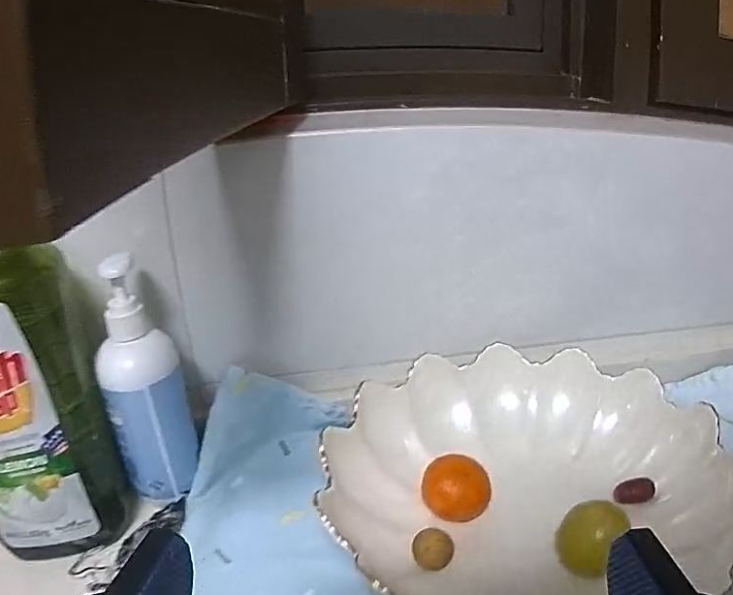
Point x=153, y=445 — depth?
38.7 centimeters

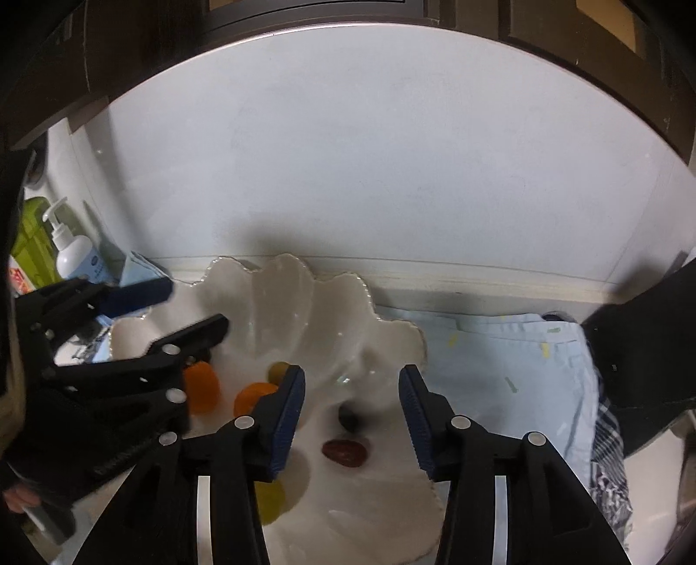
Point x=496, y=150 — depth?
14.2 centimeters

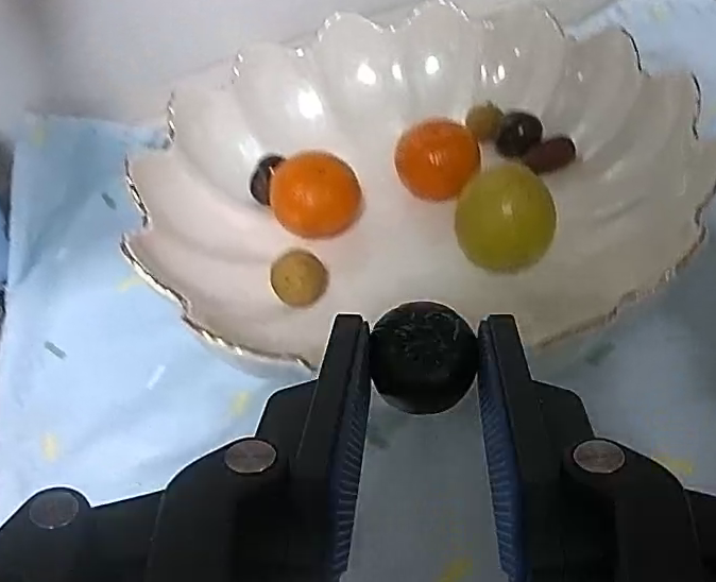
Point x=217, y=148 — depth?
36.2 centimeters

